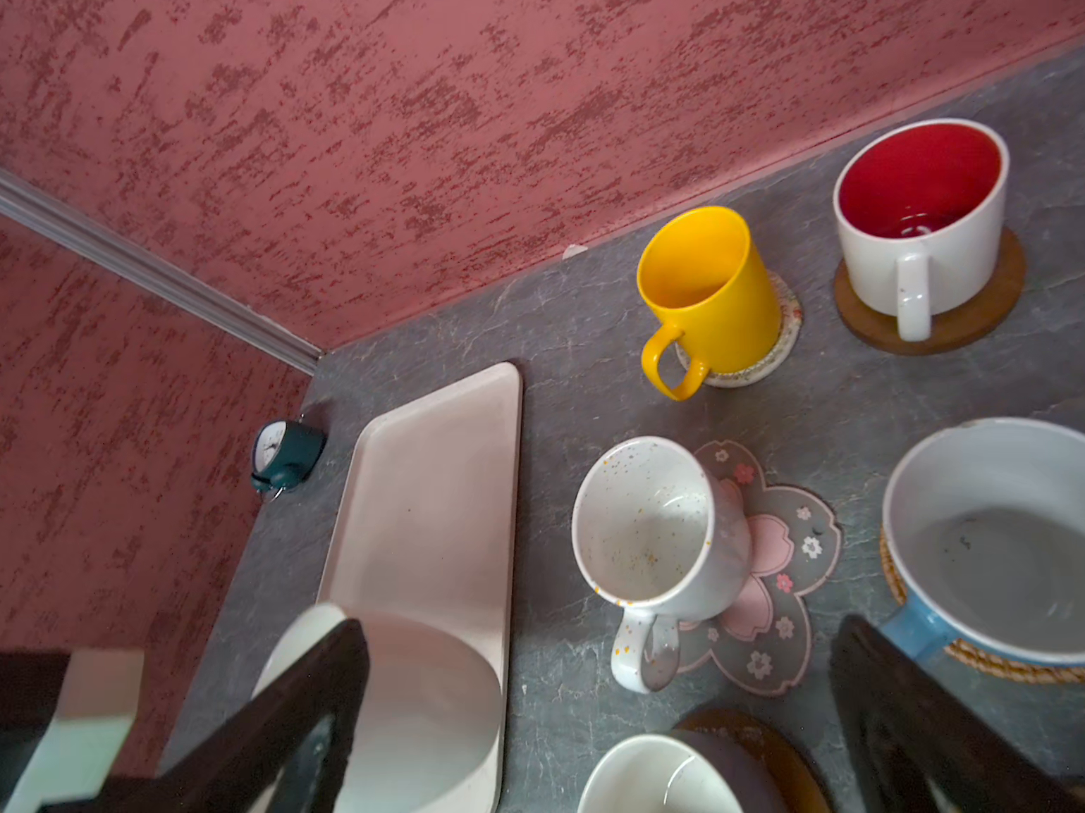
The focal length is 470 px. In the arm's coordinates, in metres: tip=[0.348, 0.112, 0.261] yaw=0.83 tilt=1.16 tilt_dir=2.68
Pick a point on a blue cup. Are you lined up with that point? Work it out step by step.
Blue cup: pixel (1029, 546)
Spot straight below the gripper: (825, 700)
Gap right in the image ≈ 0.117 m
Gap up in the image ≈ 0.058 m
Image right, in the arm's axes = (cos(yaw), sin(yaw)) = (cos(0.83), sin(0.83)) = (0.675, 0.738)
Image up, in the arm's axes = (-sin(yaw), cos(yaw)) = (-0.738, 0.675)
Move = gap right * image right + gap up * image up = 0.117 * (0.675, 0.738) + 0.058 * (-0.738, 0.675) = (0.036, 0.125) m
New position = tip + move = (0.348, 0.112) + (0.036, 0.125) = (0.384, 0.237) m
Distance to move = sqrt(0.036^2 + 0.125^2) = 0.130 m
Lined up (within 0.02 m)? 0.130 >= 0.02, so no
